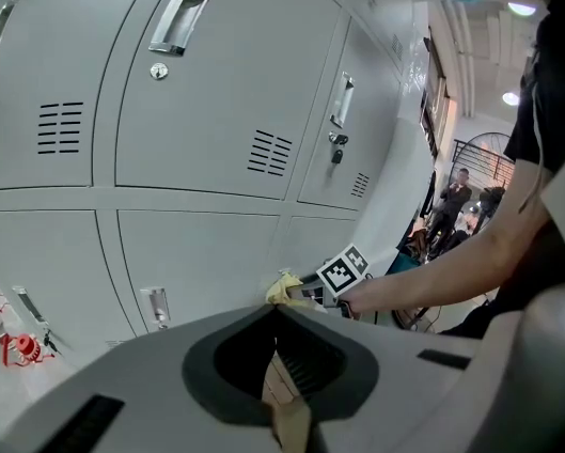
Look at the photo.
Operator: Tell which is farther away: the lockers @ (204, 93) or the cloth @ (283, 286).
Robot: the cloth
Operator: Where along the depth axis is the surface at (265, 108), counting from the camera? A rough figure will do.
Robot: 20 cm
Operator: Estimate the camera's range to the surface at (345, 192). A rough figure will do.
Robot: 40 cm
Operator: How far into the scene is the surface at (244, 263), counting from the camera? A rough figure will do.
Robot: 32 cm
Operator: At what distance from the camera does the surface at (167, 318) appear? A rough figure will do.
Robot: 27 cm
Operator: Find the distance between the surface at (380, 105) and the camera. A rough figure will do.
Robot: 33 cm
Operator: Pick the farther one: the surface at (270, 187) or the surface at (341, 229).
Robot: the surface at (341, 229)
